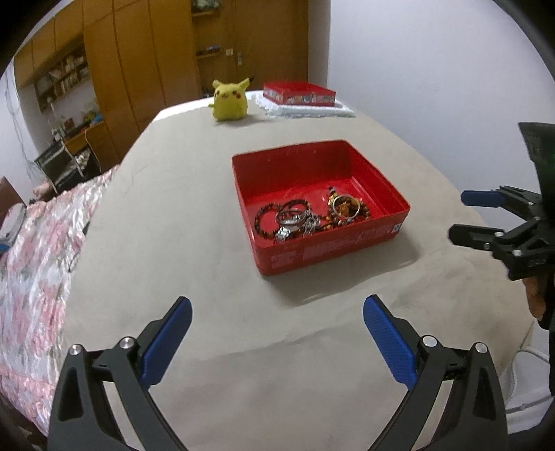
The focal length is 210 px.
depth difference (the spot at (325, 188) farther than the spot at (130, 249)) (inches): 3
depth difference (the spot at (253, 59) farther than the spot at (210, 281)) (inches): 65
depth difference (the spot at (372, 178) farther than the spot at (425, 322)) (inches): 5
the spot at (125, 286) z-depth (inches): 11
spatial distance the spot at (210, 281) to the spot at (425, 322) (inches): 13
the spot at (125, 286) → the spot at (325, 188) length (inches): 16
